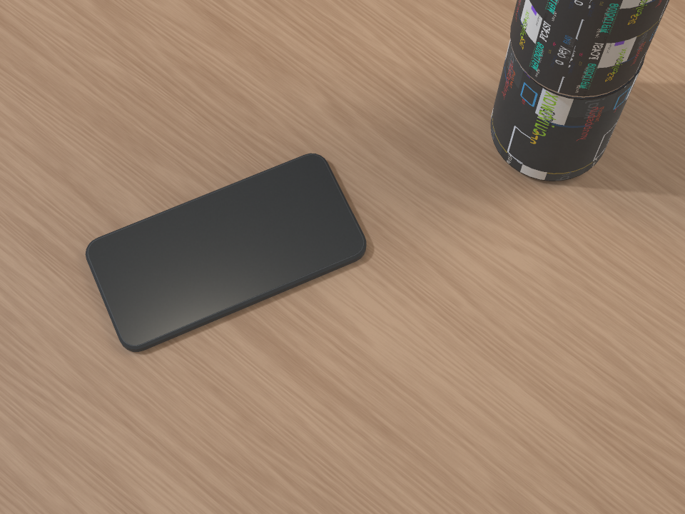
Camera distance of the phone @ (224, 251)? I need it in inches. Answer in JSON.
=> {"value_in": 29}
The spot at (461, 86) to the phone @ (224, 251), how far? I need it in inches. Answer in JSON.
=> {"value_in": 7}
how far is the spot at (221, 280) from the spot at (262, 459) in real life
I need it in inches. Answer in JSON.
=> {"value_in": 4}
Depth of the spot at (638, 215) from the viewer? I need it in inches. Answer in JSON.
=> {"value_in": 30}
